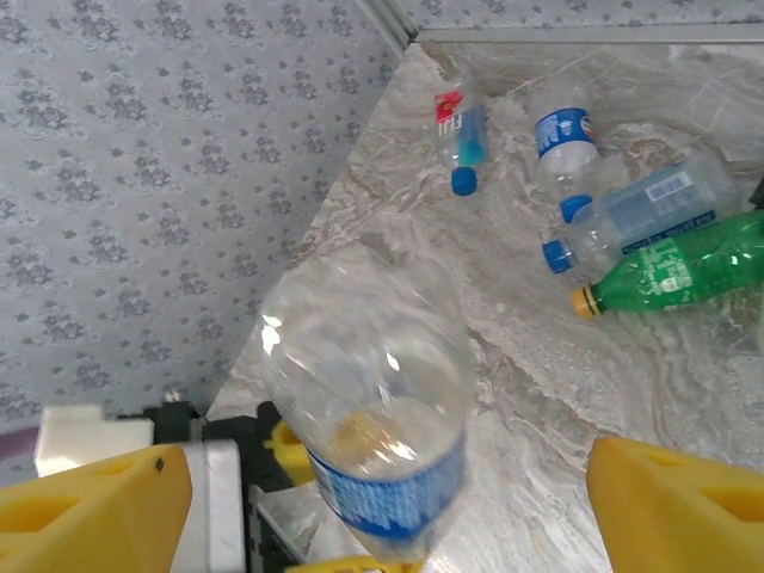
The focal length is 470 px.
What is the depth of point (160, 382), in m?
0.721
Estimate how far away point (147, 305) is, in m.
0.666
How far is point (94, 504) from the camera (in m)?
0.067
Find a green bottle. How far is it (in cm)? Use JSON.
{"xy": [709, 262], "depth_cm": 35.8}
